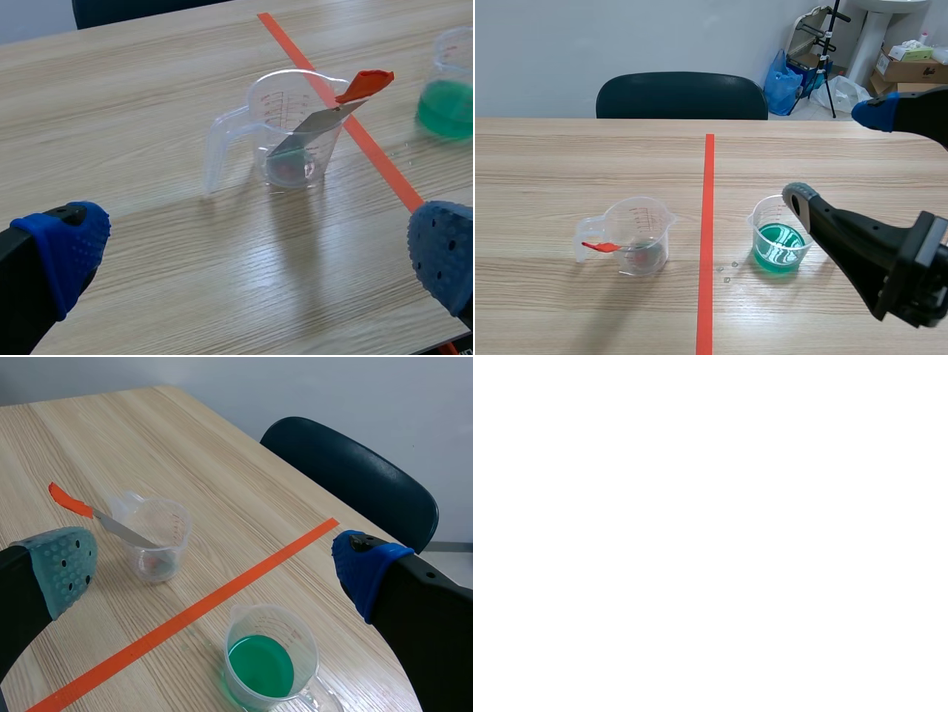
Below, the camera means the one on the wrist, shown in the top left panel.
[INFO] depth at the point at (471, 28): 0.413 meters
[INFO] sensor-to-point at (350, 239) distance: 0.342 meters
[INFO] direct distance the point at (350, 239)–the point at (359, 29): 0.380 meters
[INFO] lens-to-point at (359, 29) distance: 0.587 meters
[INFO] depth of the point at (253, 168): 0.402 meters
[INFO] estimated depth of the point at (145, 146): 0.431 meters
